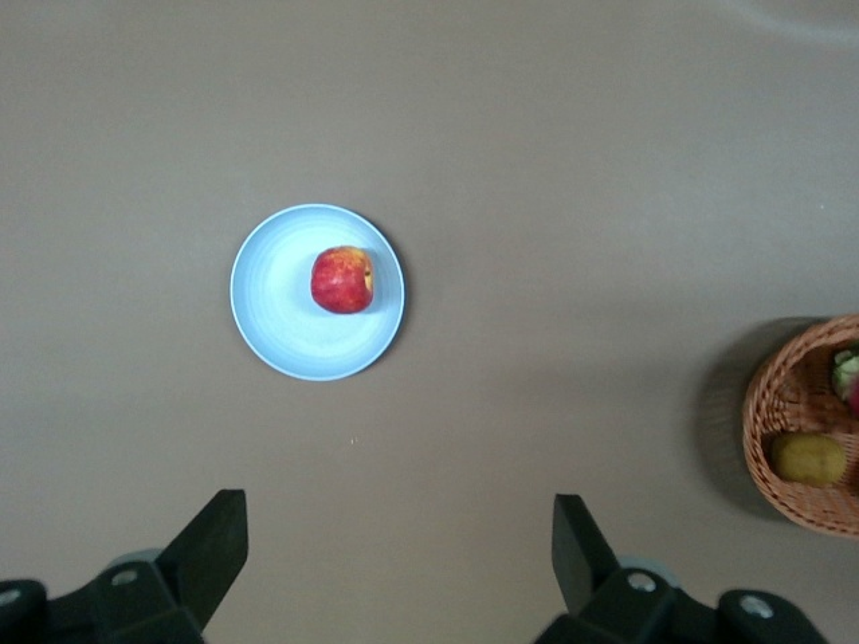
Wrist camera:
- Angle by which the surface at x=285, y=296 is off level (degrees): 2
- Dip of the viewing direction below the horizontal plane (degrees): 84
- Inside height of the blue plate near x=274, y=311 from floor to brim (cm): 1.6
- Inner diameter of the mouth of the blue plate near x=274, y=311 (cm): 18.6
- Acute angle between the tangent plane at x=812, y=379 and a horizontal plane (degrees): 3
